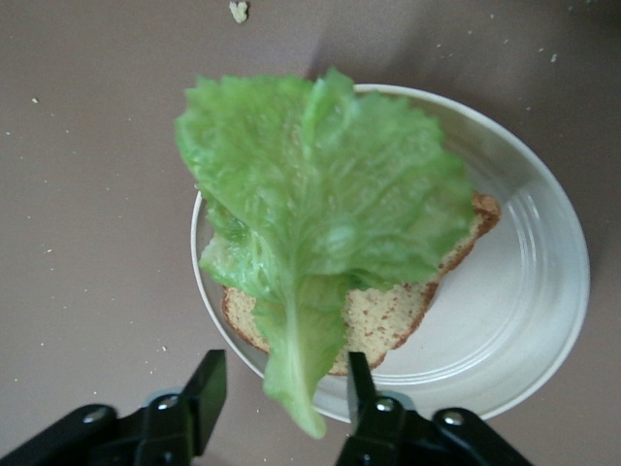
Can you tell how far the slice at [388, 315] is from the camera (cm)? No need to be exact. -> 19 centimetres
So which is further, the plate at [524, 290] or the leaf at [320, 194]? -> the plate
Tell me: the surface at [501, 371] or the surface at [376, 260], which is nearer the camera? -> the surface at [376, 260]
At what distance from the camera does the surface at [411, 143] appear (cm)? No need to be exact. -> 15 centimetres
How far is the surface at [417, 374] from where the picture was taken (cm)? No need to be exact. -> 23 centimetres
